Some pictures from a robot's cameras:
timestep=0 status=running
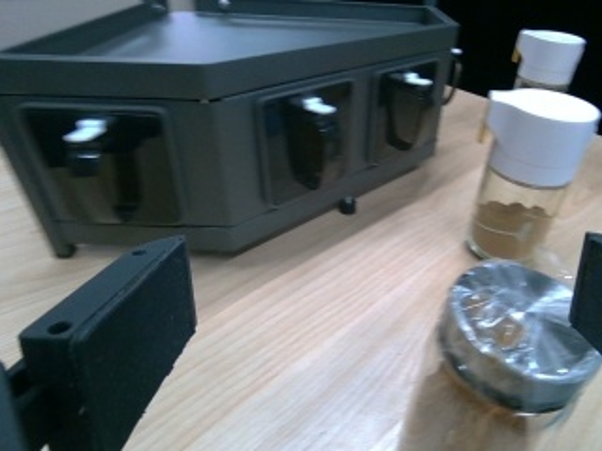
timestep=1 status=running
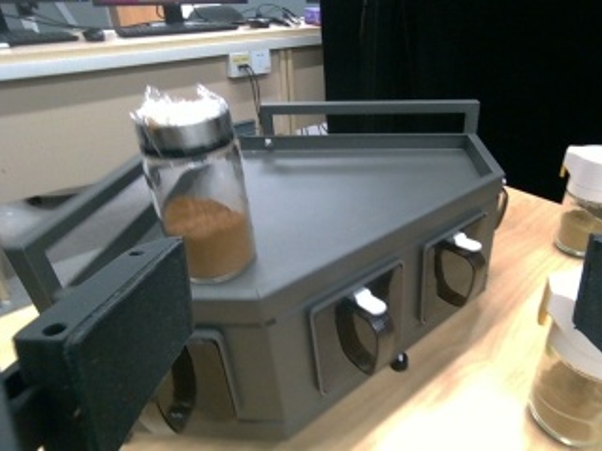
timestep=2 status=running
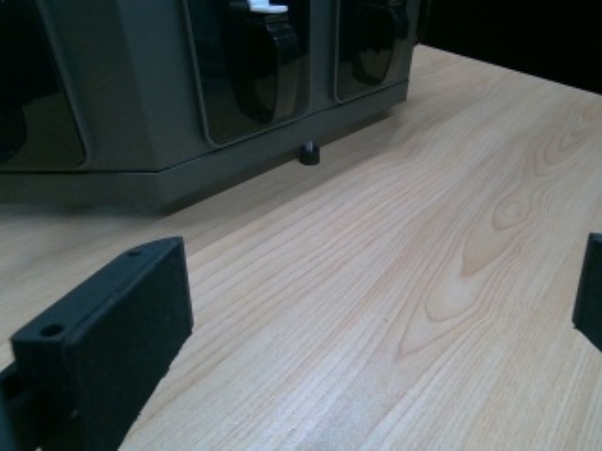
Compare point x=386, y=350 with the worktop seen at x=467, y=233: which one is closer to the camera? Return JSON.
{"result": "point x=386, y=350"}

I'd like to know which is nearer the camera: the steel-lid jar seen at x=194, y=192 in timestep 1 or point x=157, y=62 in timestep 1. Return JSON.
{"result": "steel-lid jar seen at x=194, y=192 in timestep 1"}

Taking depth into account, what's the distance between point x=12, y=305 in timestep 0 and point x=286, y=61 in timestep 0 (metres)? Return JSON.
{"result_m": 0.251}

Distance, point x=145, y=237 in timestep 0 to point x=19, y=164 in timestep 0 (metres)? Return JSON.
{"result_m": 0.091}

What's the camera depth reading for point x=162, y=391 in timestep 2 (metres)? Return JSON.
{"result_m": 0.165}

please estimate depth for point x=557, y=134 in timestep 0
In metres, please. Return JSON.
{"result_m": 0.238}

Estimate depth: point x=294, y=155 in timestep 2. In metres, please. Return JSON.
{"result_m": 0.325}

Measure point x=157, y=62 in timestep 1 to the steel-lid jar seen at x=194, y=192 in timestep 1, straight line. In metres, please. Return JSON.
{"result_m": 1.492}

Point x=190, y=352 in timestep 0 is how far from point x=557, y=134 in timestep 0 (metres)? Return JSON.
{"result_m": 0.261}

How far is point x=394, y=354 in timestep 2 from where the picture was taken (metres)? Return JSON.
{"result_m": 0.180}

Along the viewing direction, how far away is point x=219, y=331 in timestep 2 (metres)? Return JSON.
{"result_m": 0.189}

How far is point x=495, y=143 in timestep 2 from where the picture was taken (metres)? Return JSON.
{"result_m": 0.360}

